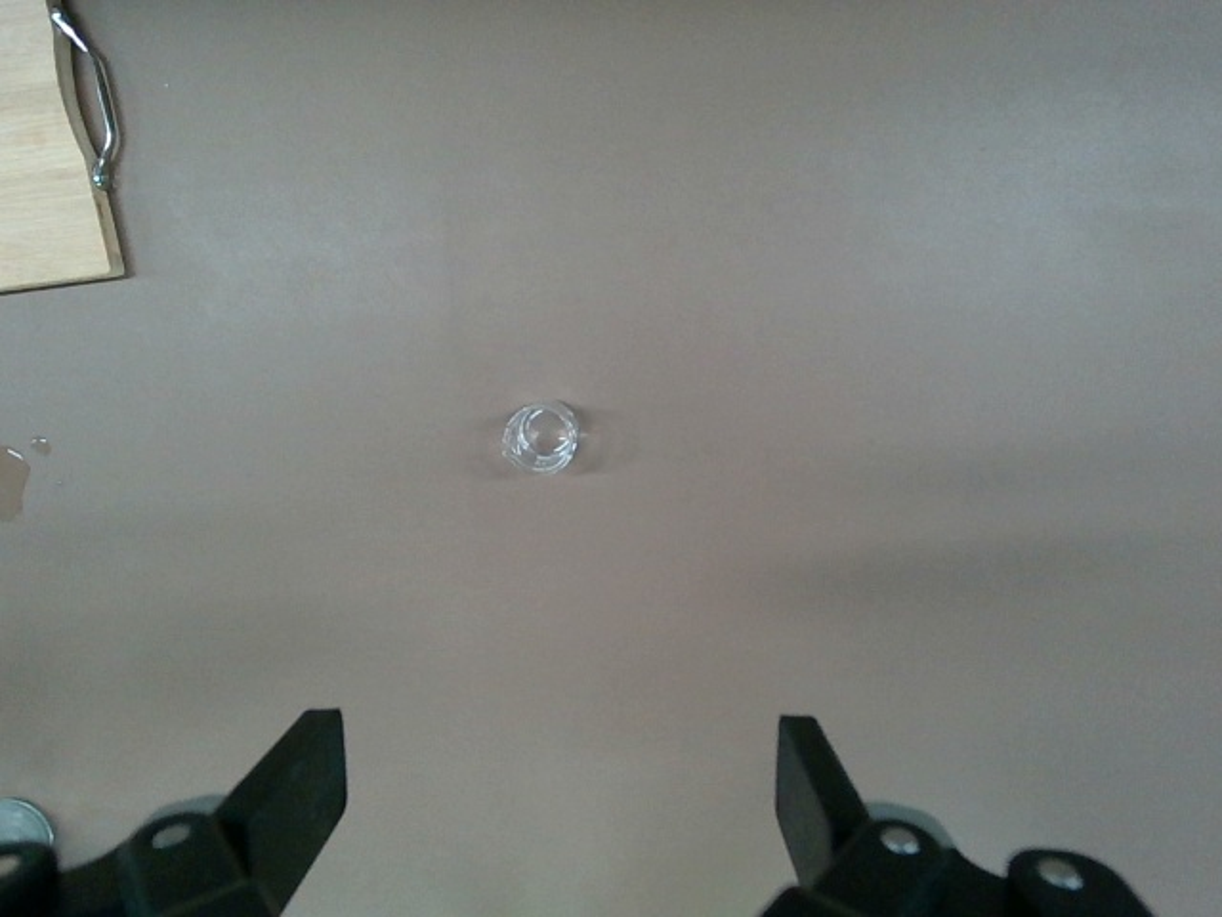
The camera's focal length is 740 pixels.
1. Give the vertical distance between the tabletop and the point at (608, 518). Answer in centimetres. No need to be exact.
It's 0 cm up.
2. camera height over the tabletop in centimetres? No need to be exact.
The camera is at 55 cm.
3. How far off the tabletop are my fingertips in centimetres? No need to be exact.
The drop is 40 cm.
